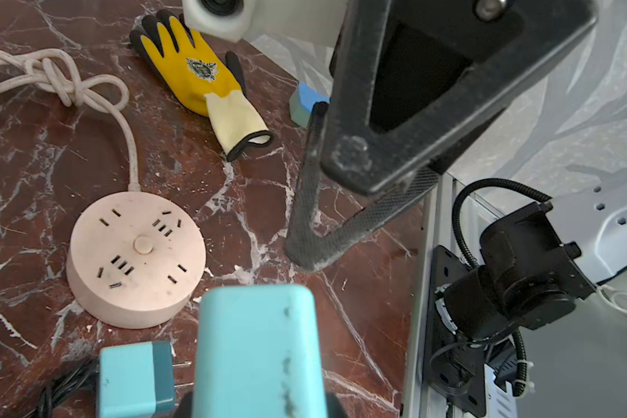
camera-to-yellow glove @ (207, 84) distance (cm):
45.9
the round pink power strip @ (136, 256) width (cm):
9.6
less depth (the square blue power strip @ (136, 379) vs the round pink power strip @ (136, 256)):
square blue power strip
